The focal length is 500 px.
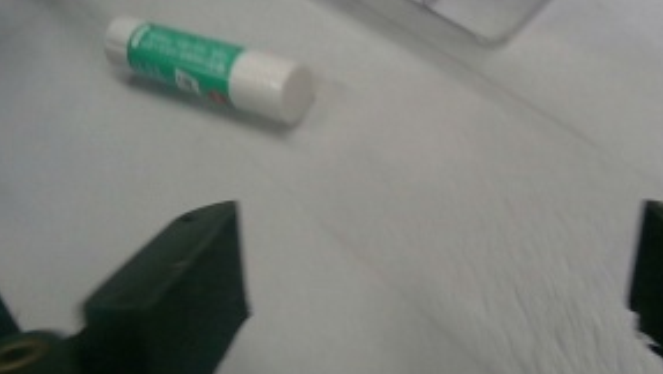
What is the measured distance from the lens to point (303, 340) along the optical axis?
17.7cm

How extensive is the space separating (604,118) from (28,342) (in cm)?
19.3

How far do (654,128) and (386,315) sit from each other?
12.5 cm

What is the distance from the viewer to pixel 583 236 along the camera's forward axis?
0.17m

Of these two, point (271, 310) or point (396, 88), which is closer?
point (271, 310)

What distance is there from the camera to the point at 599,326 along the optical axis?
6.08 inches

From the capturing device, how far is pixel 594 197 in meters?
0.17

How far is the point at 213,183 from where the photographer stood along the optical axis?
0.711 ft

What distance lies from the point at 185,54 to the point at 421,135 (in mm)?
105

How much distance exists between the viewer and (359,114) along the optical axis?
21.5 cm

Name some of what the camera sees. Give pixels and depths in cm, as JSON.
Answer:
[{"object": "glue stick", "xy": [209, 68], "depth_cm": 21.6}]

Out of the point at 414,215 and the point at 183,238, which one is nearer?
the point at 183,238

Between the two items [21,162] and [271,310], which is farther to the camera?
[21,162]

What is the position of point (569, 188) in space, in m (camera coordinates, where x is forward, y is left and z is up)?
(0.178, -0.088, 0.000)

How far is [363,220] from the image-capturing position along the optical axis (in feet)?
0.63

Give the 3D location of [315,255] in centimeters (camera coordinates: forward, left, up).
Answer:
(19.1, 0.6, -2.6)

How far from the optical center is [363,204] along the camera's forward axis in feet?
0.64

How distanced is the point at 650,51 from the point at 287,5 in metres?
0.17
